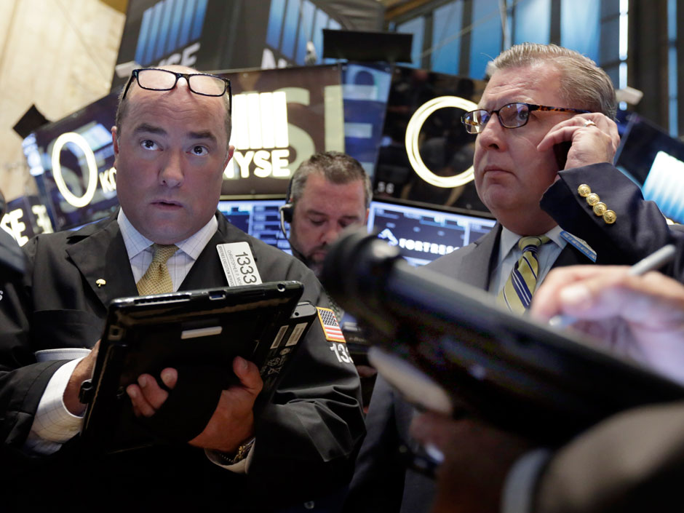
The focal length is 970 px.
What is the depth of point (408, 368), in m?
0.866
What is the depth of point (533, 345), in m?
0.797
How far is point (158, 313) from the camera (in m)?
1.111
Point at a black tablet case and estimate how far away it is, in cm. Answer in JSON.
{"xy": [188, 348], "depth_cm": 117.0}
